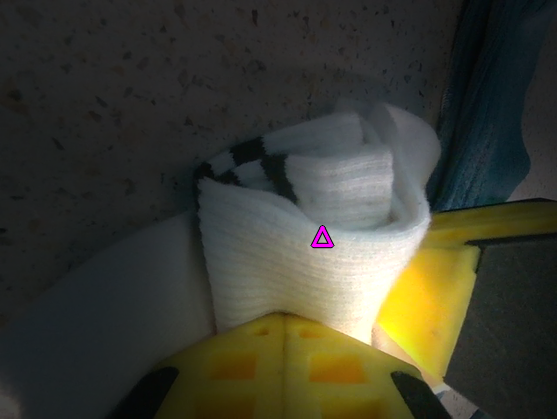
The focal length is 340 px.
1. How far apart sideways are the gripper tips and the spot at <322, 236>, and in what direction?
right: 0.008 meters
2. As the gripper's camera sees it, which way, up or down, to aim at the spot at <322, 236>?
up
